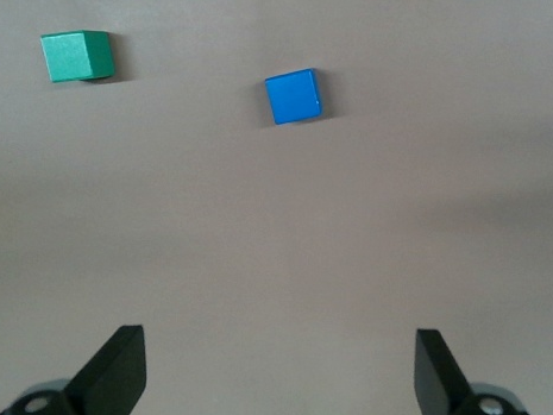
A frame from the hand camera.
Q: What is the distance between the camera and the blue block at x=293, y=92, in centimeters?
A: 48.2 cm
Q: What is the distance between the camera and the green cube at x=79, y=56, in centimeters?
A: 48.3 cm
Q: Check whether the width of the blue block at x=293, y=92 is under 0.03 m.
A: nope
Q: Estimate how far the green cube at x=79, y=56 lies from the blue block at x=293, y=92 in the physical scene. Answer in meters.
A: 0.230 m
